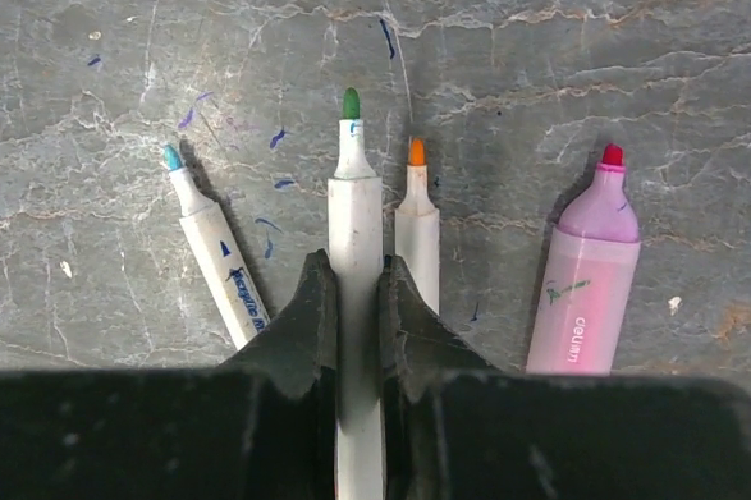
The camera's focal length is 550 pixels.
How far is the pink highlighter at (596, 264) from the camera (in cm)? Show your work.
Physical size ≈ 2.3 cm
Edge pixels: (549, 254), (634, 272)
Apparent size = √((634 - 549)² + (272 - 254)²) = 87 px
Depth = focal length × physical size / apparent size = 550 × 2.3 / 87 = 14.5 cm
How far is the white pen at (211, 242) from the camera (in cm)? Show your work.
Physical size ≈ 1.3 cm
Edge pixels: (192, 251), (232, 234)
Apparent size = √((232 - 192)² + (251 - 234)²) = 43 px
Depth = focal length × physical size / apparent size = 550 × 1.3 / 43 = 16.6 cm
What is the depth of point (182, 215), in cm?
16.4
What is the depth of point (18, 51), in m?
0.163
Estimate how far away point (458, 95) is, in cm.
15.6
